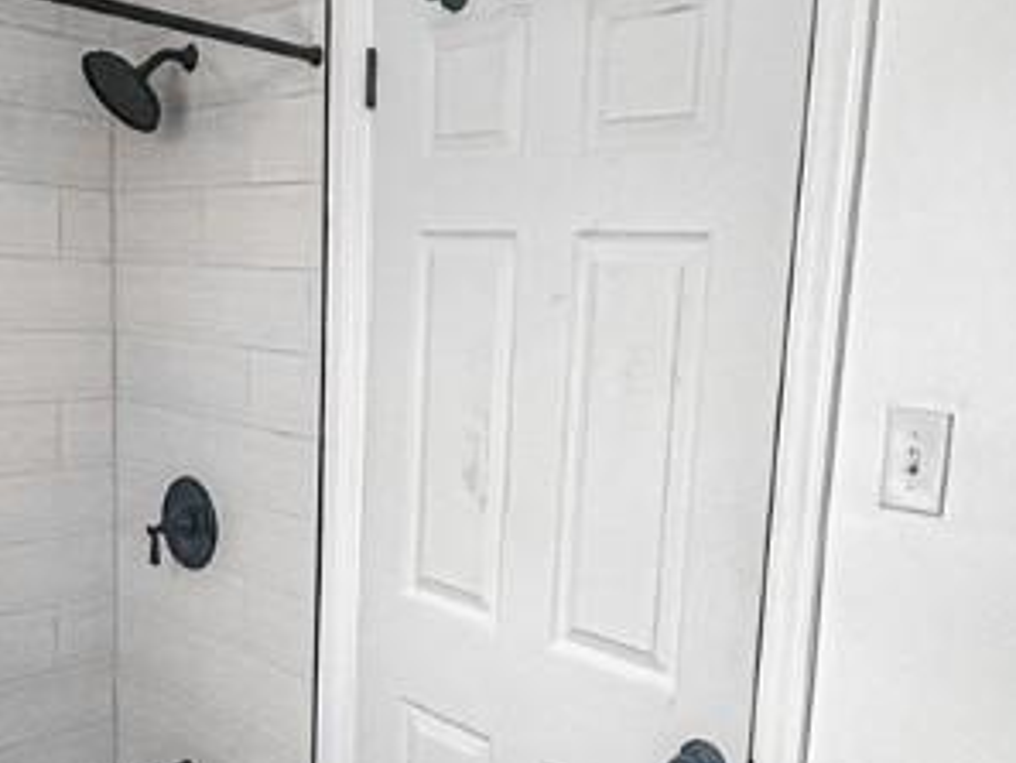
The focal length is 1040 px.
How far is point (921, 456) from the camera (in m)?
1.164
